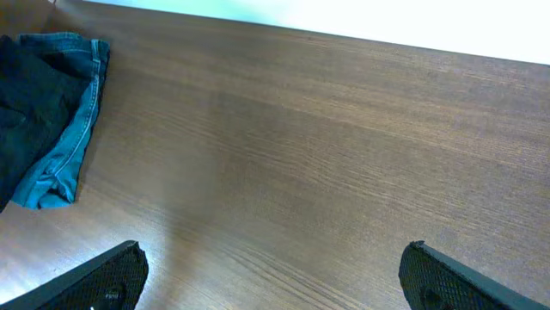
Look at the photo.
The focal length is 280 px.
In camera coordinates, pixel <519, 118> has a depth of 0.370 m.
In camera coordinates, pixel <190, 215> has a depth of 0.491 m.
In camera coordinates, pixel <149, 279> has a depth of 0.488 m.
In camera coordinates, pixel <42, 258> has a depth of 0.578 m.
